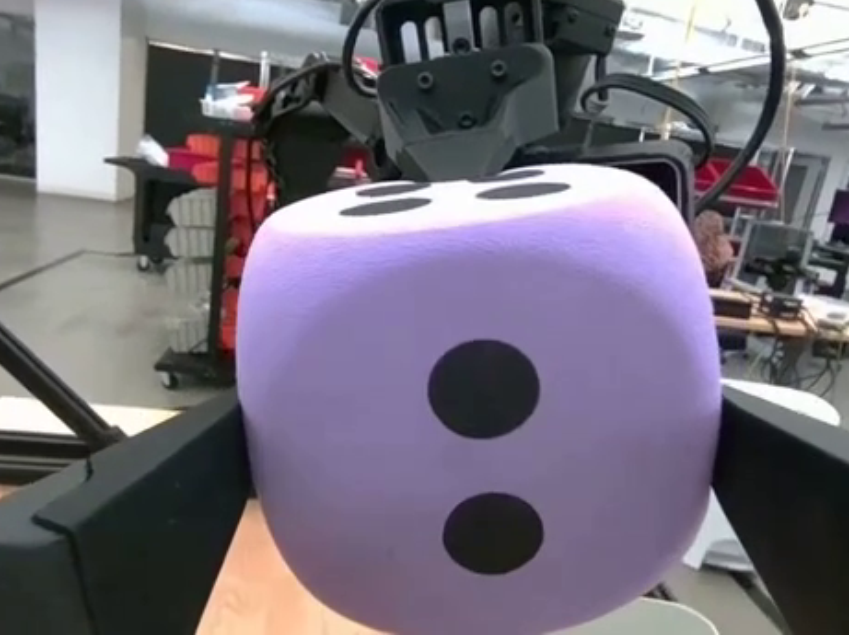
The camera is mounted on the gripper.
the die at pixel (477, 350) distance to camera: 8.6 cm
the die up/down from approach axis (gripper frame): up: 2.0 cm
